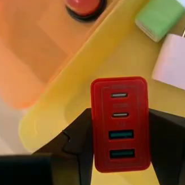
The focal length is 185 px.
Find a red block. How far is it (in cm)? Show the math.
Location: (120, 123)
Opposite edges: (117, 77), (123, 171)
Apparent span = √((123 − 117)² + (171 − 77)²) = 94 px
Real span ≈ 4.6 cm
Depth = focal length × real span / apparent span = 185 × 4.6 / 94 = 9.1 cm
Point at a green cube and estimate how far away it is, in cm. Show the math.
Location: (162, 12)
Opposite edges: (148, 1), (175, 24)
Apparent span = √((175 − 148)² + (24 − 1)²) = 35 px
Real span ≈ 3.1 cm
Depth = focal length × real span / apparent span = 185 × 3.1 / 35 = 16.4 cm
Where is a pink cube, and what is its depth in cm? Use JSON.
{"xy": [183, 60], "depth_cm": 16.0}
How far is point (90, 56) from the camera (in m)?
0.16
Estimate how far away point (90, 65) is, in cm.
18.4
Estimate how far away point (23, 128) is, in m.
0.15
